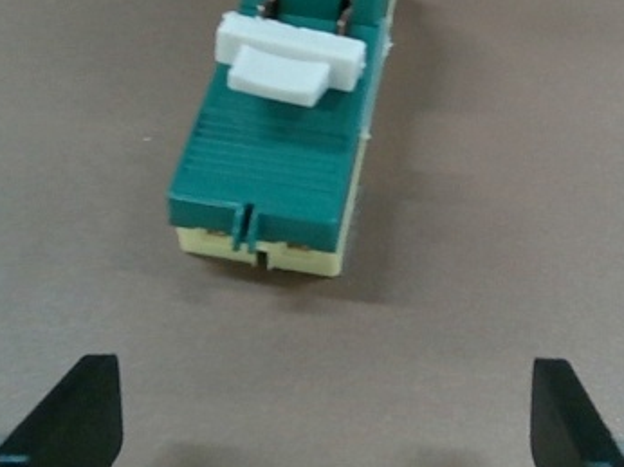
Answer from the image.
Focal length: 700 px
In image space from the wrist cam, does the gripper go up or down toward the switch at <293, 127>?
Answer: Up
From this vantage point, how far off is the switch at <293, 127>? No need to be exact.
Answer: 18 centimetres
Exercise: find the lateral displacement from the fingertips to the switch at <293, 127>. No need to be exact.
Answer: Left 1 centimetre
